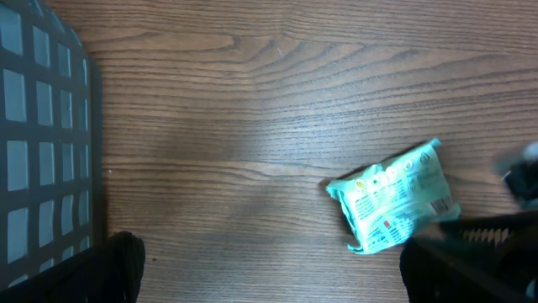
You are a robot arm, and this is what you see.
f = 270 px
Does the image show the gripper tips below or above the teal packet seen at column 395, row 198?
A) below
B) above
A)
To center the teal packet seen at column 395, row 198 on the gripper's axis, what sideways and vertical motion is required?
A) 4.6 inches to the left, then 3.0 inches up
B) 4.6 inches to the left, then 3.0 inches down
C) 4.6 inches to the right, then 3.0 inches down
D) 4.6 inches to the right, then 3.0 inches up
C)
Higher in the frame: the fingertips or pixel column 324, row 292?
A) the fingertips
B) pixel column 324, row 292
A)
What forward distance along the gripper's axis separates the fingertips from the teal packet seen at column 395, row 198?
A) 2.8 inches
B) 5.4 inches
B)
